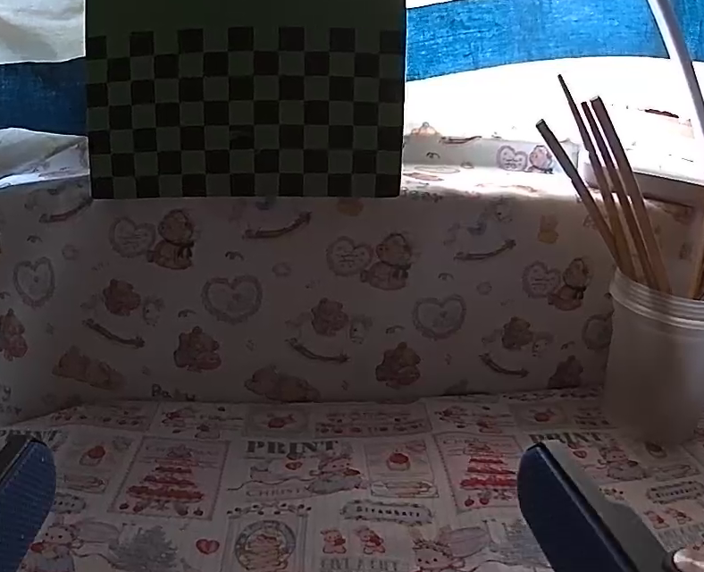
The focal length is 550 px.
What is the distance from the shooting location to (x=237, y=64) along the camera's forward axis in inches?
10.41

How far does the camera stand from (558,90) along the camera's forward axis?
1.431ft

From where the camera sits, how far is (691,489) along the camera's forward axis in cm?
26.6

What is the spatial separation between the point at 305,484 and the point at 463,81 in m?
0.332

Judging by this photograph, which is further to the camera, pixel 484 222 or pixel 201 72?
pixel 484 222

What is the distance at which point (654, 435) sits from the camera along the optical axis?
0.316 m

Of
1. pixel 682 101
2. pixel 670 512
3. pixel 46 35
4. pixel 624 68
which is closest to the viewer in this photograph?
pixel 670 512

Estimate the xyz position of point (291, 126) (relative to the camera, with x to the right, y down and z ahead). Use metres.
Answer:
(-0.031, -0.084, 0.281)

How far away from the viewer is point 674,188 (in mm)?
353

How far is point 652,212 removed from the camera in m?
0.352

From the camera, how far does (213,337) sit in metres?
0.336

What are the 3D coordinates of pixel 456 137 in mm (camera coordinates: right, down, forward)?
(87, -120, 431)

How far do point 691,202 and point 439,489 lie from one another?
0.920ft

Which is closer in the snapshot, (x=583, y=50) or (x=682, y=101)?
(x=682, y=101)

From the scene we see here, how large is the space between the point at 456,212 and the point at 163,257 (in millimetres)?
181

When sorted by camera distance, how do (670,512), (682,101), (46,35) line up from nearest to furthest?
(670,512), (46,35), (682,101)

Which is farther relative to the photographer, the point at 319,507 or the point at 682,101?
the point at 682,101

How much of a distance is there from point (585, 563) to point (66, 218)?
31.9cm

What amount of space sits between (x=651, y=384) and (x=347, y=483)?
0.657 feet

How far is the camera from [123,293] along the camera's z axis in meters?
0.320

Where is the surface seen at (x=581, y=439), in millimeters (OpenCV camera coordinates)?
(151, 98, 325)

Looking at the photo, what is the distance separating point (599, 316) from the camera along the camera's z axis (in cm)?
37.1

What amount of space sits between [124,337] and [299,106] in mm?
182
